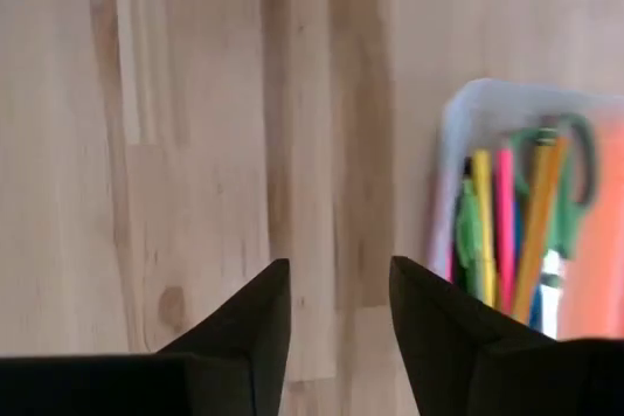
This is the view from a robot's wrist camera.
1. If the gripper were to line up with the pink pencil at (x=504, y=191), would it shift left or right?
right
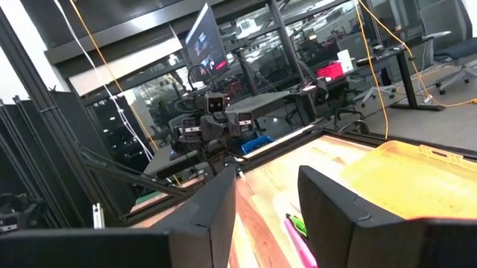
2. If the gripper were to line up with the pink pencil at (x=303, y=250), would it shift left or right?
right
